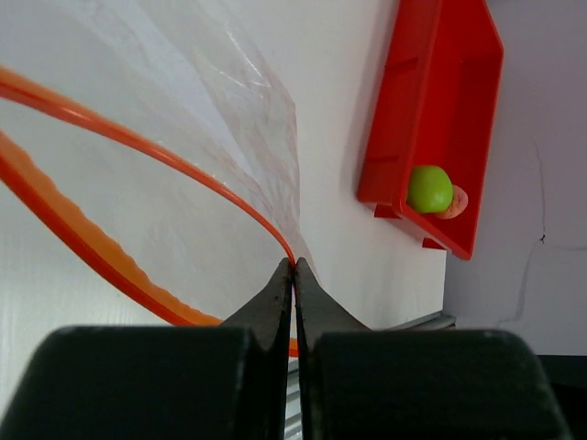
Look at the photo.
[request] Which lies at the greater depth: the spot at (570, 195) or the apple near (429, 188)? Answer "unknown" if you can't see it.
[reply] the spot at (570, 195)
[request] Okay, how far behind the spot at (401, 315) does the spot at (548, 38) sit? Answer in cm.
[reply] 9.6 cm
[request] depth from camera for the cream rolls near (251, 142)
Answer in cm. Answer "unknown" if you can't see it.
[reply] unknown
